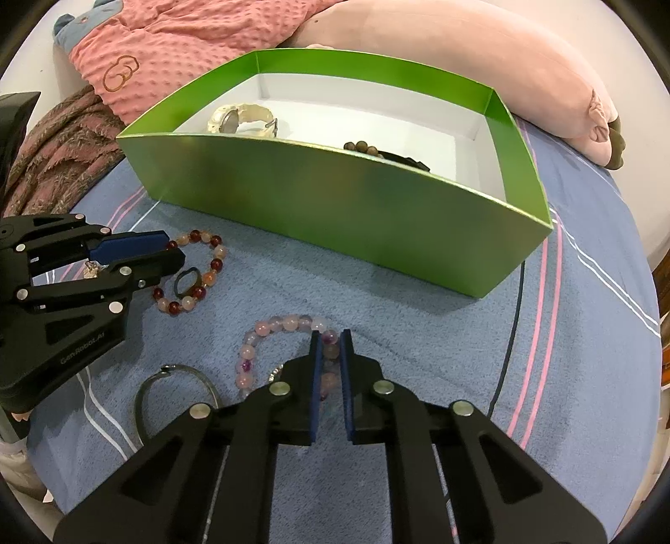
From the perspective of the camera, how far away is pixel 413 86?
0.204 m

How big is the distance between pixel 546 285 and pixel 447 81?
0.687ft

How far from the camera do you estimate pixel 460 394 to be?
11.4cm

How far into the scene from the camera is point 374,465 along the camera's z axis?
0.098 meters

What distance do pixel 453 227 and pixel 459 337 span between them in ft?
0.213

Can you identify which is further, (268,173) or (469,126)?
(469,126)

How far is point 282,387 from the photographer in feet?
0.247

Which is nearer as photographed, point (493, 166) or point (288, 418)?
point (288, 418)

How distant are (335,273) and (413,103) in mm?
212

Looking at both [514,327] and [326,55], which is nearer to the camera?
[514,327]

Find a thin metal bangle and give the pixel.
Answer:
[176, 376]

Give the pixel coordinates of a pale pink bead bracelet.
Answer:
(276, 324)

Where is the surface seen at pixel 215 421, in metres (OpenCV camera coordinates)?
(-0.035, 0.045, 0.063)

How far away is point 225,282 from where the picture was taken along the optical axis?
0.479 ft

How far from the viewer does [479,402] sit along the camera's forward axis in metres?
0.111

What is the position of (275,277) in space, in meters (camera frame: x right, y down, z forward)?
(-0.032, 0.002, 0.148)

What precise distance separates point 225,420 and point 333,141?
0.227m

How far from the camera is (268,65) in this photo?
8.87 inches

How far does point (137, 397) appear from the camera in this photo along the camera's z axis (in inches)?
4.22
